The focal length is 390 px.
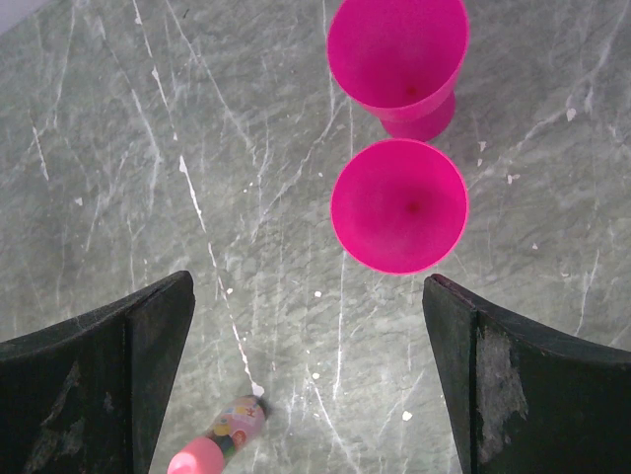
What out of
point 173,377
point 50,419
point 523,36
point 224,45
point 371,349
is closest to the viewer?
point 50,419

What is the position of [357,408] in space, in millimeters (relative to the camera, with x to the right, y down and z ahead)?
(38, 192, 427)

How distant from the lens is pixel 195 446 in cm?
36.3

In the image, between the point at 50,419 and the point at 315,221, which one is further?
the point at 315,221

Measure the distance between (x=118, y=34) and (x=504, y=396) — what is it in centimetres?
58.3

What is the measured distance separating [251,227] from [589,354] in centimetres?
40.3

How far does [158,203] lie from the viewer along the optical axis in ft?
1.607

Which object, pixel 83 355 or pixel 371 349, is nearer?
pixel 83 355

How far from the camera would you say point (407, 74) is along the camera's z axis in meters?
0.318

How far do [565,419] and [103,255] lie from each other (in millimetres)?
572

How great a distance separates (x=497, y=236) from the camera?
371 millimetres

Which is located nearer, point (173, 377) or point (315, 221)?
point (173, 377)

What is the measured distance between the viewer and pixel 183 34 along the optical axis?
18.17 inches

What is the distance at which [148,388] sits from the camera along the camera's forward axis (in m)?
0.108

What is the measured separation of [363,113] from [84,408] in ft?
1.224

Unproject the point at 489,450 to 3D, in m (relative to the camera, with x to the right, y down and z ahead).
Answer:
(0.041, 0.053, 0.095)

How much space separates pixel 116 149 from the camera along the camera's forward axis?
1.656ft

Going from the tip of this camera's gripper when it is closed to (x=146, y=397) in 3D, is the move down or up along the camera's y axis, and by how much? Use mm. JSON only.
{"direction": "down", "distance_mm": 28}

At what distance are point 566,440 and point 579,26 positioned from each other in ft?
1.289

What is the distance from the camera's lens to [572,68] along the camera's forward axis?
0.342 metres

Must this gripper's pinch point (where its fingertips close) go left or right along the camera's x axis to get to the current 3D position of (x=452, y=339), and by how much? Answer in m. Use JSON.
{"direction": "right", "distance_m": 0.043}

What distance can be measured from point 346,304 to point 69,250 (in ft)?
1.332

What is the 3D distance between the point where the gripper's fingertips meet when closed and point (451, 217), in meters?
0.144

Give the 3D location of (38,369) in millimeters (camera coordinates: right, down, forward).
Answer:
(-48, 23, 65)

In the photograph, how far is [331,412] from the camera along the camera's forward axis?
17.20 inches

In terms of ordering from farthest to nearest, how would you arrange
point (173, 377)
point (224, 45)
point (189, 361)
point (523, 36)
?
point (189, 361), point (224, 45), point (523, 36), point (173, 377)

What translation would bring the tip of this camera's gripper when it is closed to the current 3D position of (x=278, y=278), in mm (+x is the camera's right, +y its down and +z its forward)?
(-48, 34, 296)
